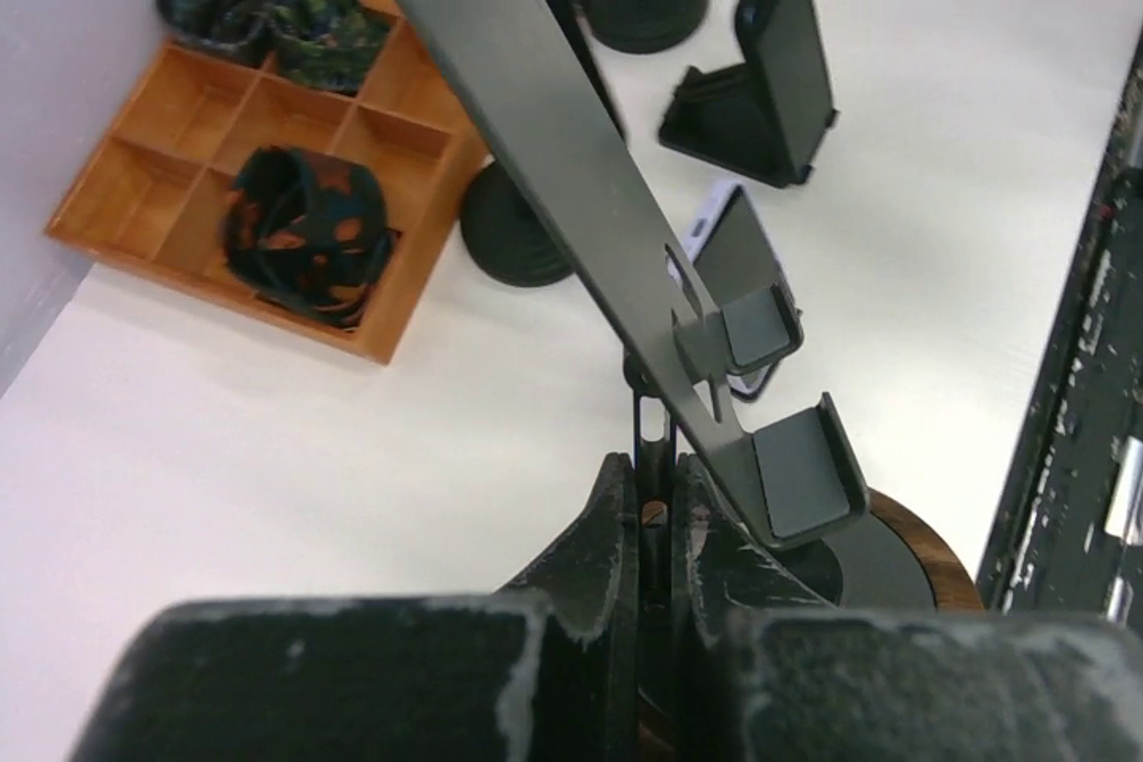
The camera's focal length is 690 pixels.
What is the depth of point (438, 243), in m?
0.52
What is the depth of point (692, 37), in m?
0.57
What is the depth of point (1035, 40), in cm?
55.6
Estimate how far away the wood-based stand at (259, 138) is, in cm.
54.9
